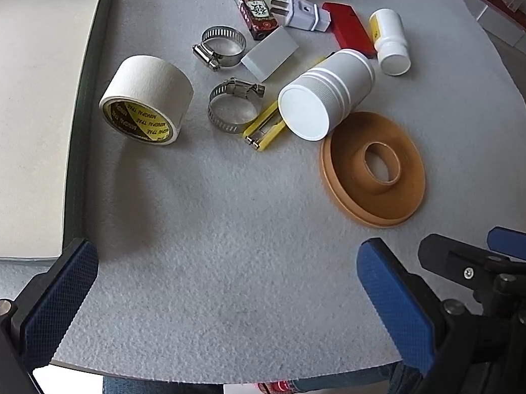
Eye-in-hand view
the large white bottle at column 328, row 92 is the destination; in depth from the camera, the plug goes closer
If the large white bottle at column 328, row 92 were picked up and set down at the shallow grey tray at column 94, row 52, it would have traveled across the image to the left.
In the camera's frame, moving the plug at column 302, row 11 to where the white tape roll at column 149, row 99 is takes 10.5 cm to the left, 9.8 cm down and 9.8 cm back.
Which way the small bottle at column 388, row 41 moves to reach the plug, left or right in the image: left.
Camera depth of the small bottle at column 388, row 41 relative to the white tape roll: farther.
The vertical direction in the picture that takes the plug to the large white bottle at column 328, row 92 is down.
